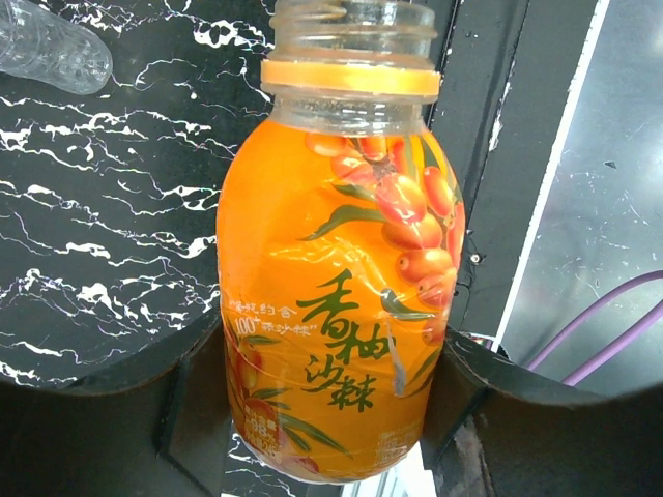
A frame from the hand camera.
Q: Give me the depth of point (x=484, y=143). Round it. Answer in a sentence.
A: I'd say 39 cm.
Q: Give me the depth of point (x=163, y=74). Round it. Answer in a sentence.
A: I'd say 41 cm.
Q: Give me the depth of point (x=239, y=185). Round it. Answer in a sentence.
A: I'd say 9 cm.
Q: Give me the depth of point (x=238, y=369). Round it. Answer in a sentence.
A: I'd say 10 cm.
Q: Give me the depth of point (x=618, y=165). Round it. Answer in a sentence.
A: I'd say 39 cm.
Q: Give me the depth of point (x=243, y=272). Round it. Answer in a sentence.
A: I'd say 9 cm.
Q: I want to know how far point (x=272, y=74) is from the camera. Round it. Tell me briefly.
A: Looks like 8 cm.
Q: Determine the distance from point (x=618, y=165) to point (x=239, y=185). Round it. Tell me briefly.
A: approx 43 cm
